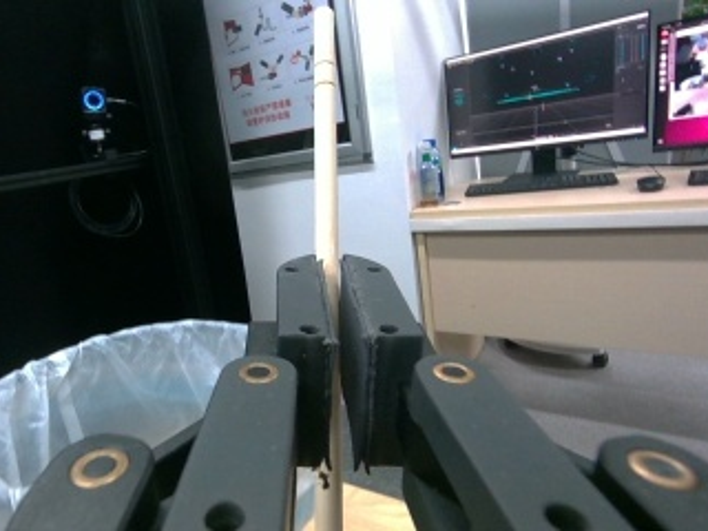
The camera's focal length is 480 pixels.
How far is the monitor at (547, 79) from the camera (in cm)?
152.0
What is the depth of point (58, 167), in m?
1.416
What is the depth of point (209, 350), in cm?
43.7
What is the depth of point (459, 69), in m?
1.671
